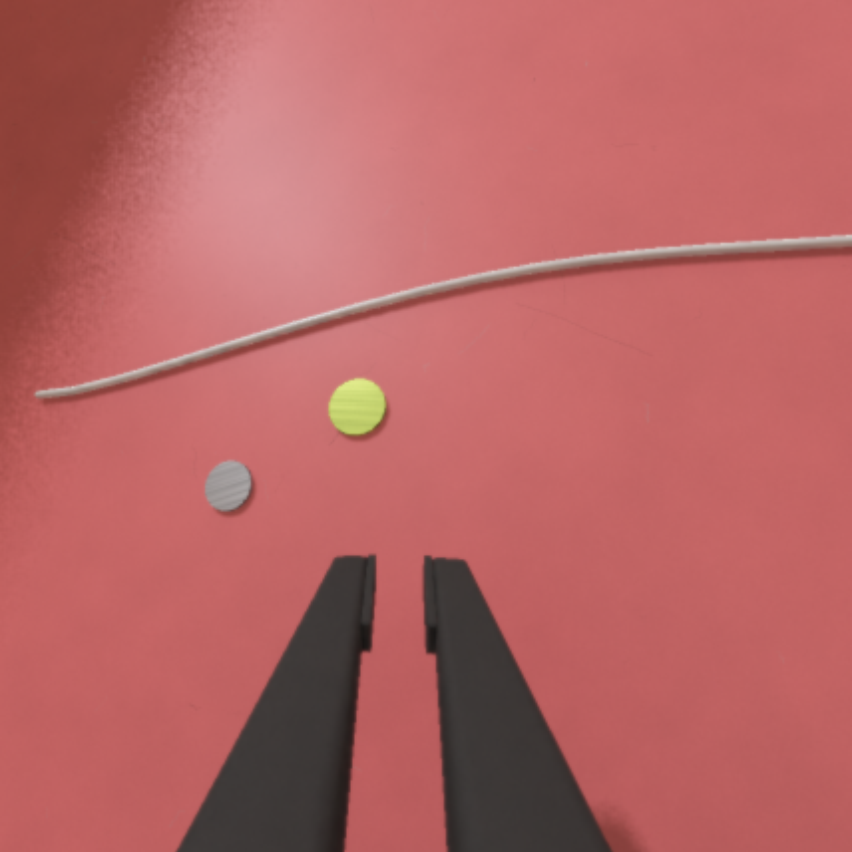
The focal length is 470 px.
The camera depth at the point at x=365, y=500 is 15.5 cm.
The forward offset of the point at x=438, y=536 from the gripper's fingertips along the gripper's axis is 4.8 cm.
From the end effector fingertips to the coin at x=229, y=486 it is 9.5 cm.
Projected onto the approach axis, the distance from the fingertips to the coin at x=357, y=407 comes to 8.0 cm.
